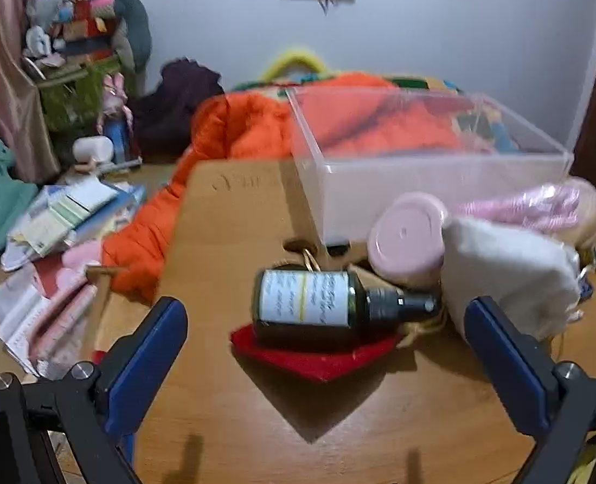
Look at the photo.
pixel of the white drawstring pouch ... x=505, y=277
